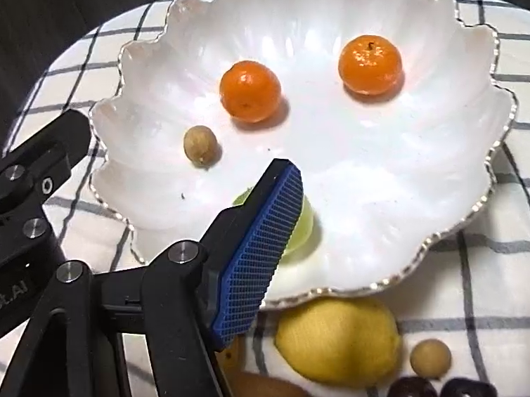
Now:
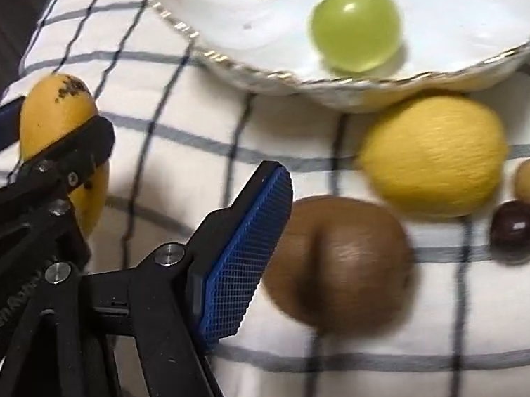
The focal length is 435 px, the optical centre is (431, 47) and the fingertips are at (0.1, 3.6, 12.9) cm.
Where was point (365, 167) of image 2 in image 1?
[280, 348]
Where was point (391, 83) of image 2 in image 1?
[291, 300]
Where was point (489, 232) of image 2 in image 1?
out of view
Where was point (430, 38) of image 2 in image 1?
[343, 222]
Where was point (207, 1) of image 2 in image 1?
[145, 173]
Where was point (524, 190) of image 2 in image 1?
[419, 368]
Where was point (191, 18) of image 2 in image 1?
[127, 202]
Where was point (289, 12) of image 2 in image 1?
[220, 187]
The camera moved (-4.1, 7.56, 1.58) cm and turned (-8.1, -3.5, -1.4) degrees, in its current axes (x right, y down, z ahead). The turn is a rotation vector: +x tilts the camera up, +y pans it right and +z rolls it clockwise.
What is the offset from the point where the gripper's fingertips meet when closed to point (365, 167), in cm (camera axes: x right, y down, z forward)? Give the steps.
In image 1: (280, 348)
Lens distortion: too large to triangulate
Estimated depth ≈ 18.2 cm
Right of the camera ≈ -2.9 cm
Down from the camera ≈ 5.2 cm
From the fingertips = (right, down, depth) - fingertips = (-2.9, 5.2, 18.2) - (0.1, 3.6, 12.9) = (-3.0, 1.6, 5.3) cm
Would closing now pinch that exact spot? no
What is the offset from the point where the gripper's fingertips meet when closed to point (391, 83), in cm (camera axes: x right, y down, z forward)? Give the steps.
In image 1: (291, 300)
Lens distortion: too large to triangulate
Estimated depth ≈ 16.6 cm
Right of the camera = (x - centre x) · depth / focal length = (391 - 431) · 16.6 / 435 = -1.5 cm
Down from the camera = (y - centre y) · depth / focal length = (83 - 47) · 16.6 / 435 = 1.4 cm
From the fingertips = (right, down, depth) - fingertips = (-1.5, 1.4, 16.6) - (0.1, 3.6, 12.9) = (-1.6, -2.2, 3.7) cm
Would closing now pinch that exact spot? no
